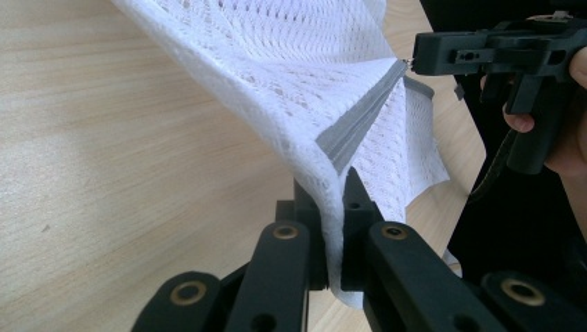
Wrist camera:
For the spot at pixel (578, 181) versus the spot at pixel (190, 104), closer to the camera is the spot at pixel (190, 104).
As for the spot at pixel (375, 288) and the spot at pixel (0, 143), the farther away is the spot at pixel (0, 143).
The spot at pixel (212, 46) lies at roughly 5.7 inches from the camera.
